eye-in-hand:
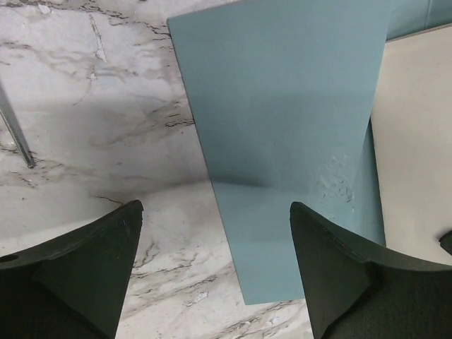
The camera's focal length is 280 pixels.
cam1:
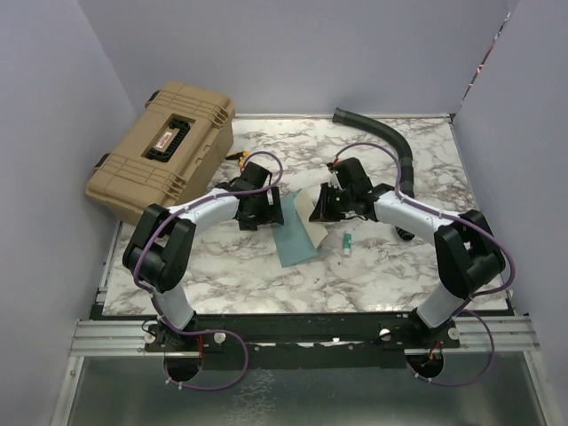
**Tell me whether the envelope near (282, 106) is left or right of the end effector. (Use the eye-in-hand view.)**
right

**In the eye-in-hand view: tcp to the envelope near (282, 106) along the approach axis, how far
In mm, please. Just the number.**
44

